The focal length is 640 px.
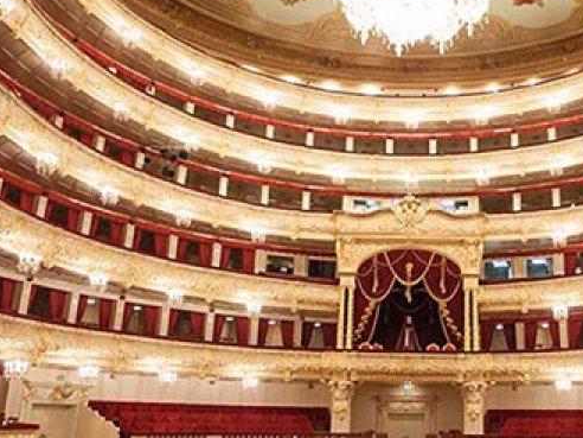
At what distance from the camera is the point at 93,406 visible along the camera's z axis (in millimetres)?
22926

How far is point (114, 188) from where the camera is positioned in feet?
79.2

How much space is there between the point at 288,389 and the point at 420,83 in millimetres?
15879

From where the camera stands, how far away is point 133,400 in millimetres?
24467

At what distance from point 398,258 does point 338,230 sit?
2.80 metres

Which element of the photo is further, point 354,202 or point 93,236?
point 354,202

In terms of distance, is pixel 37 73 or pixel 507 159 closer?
pixel 37 73

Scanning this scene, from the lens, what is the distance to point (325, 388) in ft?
87.2

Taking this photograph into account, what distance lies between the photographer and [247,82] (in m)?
29.1

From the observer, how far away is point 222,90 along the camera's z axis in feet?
95.8

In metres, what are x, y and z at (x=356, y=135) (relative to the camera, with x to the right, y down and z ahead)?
(3.18, -3.98, 30.23)

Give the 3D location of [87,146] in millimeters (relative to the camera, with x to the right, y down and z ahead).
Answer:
(-6699, -2521, 23408)

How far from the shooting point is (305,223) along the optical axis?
2768 cm

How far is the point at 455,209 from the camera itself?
1127 inches

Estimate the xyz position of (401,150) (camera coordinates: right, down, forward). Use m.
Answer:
(5.41, -3.36, 30.51)

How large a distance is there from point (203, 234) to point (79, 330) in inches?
267

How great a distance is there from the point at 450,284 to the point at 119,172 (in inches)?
530

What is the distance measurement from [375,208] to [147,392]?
38.2 feet

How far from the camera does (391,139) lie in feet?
99.7

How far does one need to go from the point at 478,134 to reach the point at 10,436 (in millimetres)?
21184

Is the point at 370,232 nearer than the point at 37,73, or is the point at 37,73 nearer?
the point at 37,73
